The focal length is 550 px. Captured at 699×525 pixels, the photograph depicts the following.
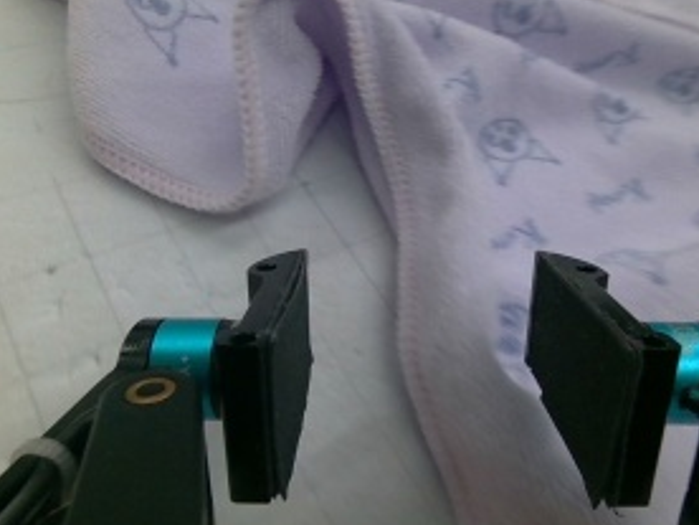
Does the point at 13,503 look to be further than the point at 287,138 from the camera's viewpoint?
No

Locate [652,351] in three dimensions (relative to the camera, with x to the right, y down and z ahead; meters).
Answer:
(0.039, 0.011, 0.069)

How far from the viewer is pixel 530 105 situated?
0.188m

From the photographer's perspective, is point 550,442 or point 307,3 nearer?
point 550,442

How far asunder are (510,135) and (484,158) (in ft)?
0.053

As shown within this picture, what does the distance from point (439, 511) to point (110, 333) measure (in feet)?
0.262

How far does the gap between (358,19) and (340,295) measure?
7.2cm

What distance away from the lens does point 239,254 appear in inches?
5.52

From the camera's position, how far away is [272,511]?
108 mm

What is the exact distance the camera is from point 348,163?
0.167 meters

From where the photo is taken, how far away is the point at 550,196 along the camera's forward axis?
0.563ft

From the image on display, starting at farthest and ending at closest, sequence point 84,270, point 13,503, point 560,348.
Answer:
point 84,270, point 560,348, point 13,503

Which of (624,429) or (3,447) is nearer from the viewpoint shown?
(624,429)

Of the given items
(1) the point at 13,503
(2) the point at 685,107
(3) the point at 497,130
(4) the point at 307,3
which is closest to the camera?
(1) the point at 13,503

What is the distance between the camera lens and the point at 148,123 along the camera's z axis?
0.149 meters

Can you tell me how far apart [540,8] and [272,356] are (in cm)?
19.3

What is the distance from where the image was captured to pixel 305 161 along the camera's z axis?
16.4 centimetres

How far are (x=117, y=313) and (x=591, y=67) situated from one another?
0.618 feet

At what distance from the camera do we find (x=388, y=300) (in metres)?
0.139

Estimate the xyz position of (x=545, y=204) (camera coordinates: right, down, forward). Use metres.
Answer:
(0.061, -0.018, 0.169)

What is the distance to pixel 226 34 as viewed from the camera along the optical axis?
0.170 meters

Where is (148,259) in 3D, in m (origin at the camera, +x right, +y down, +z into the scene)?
(-0.048, -0.001, 0.134)

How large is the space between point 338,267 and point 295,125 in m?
0.042
